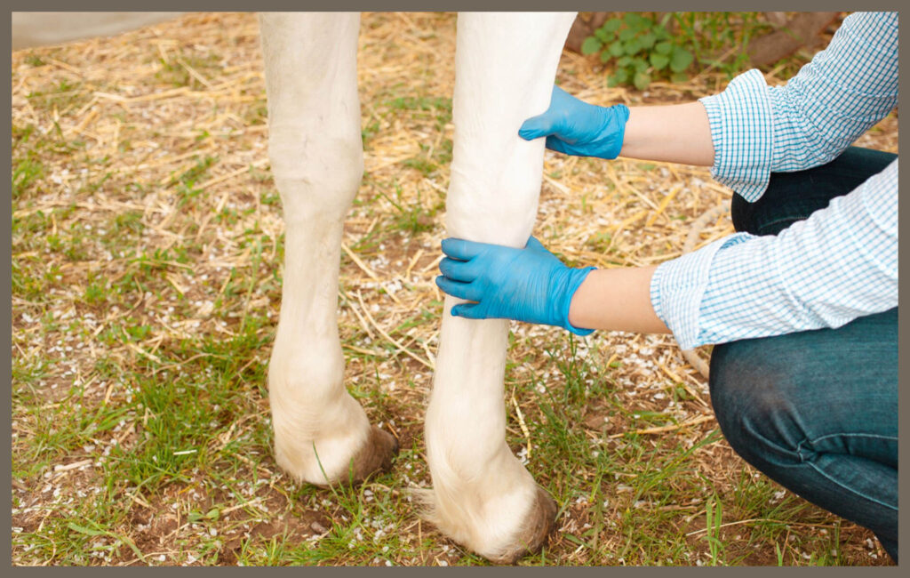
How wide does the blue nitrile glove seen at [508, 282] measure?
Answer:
0.09 meters
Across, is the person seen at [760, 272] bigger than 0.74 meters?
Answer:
no
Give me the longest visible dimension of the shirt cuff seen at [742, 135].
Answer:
0.15 meters
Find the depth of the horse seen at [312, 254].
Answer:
1.58 meters
